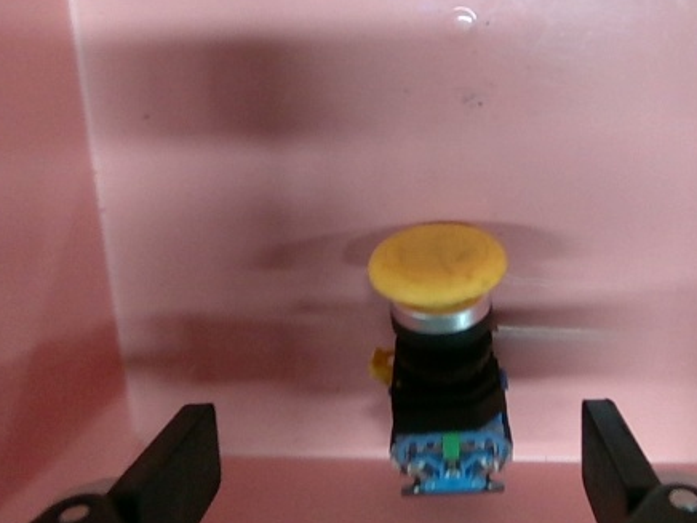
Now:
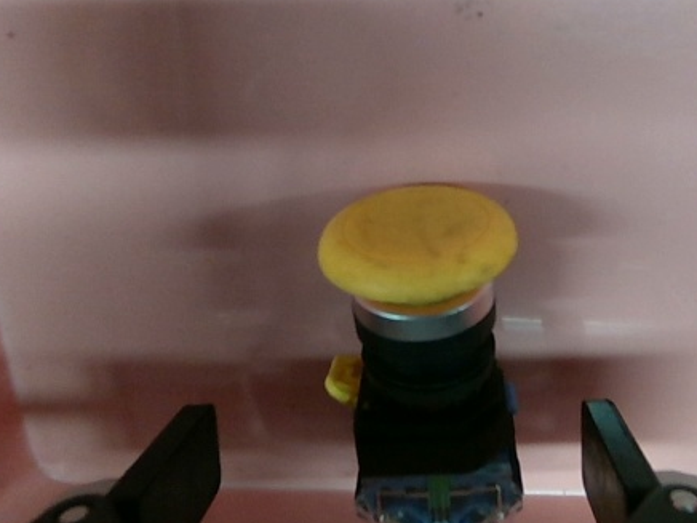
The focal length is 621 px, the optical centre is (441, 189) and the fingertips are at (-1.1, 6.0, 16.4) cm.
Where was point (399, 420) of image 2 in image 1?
[423, 392]
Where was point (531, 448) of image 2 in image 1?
[520, 422]
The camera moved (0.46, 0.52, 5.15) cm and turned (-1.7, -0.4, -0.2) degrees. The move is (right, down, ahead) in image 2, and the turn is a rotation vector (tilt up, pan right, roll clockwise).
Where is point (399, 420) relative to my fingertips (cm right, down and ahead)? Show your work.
Same point in image 1: (423, 392)
Lens distortion: small
With the camera's turn undone = (423, 392) rotated by (1.7, 0.4, 0.2) degrees = (427, 372)
Disparity in y = 372 - 420 = -48 px
Pixels from centre = 372 - 189 = 183 px
Depth = (focal length * move down - pixels from centre * move ahead) / disparity = (621 * 0.52 - 183 * 5.15) / (-48) = (322.92 - 942.45) / (-48) = -619.53 / (-48) = 12.9 cm
Right of the camera = (x - centre x) * depth / focal length = (399 - 441) * 12.9 / 621 = -0.9 cm
Down from the camera = (y - centre y) * depth / focal length = (420 - 189) * 12.9 / 621 = 4.8 cm
Offset = (right, down, depth) - fingertips = (-0.9, 4.8, 12.9) - (-1.1, 6.0, 16.4) = (0.2, -1.2, -3.5) cm
Between the fingers? maybe
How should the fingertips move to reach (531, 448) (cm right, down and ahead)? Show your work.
Same point in image 1: (520, 422)
Lens distortion: small
With the camera's turn undone = (520, 422) rotated by (1.7, 0.4, 0.2) degrees = (523, 402)
Disparity in y = 402 - 448 = -46 px
Pixels from centre = 402 - 189 = 213 px
Depth = (focal length * move down - pixels from centre * move ahead) / disparity = (621 * 0.52 - 213 * 5.15) / (-46) = (322.92 - 1096.95) / (-46) = -774.03 / (-46) = 16.8 cm
Right of the camera = (x - centre x) * depth / focal length = (531 - 441) * 16.8 / 621 = 2.4 cm
Down from the camera = (y - centre y) * depth / focal length = (448 - 189) * 16.8 / 621 = 7.0 cm
Offset = (right, down, depth) - fingertips = (2.4, 7.0, 16.8) - (-1.1, 6.0, 16.4) = (3.5, 1.0, 0.4) cm
Between the fingers? maybe
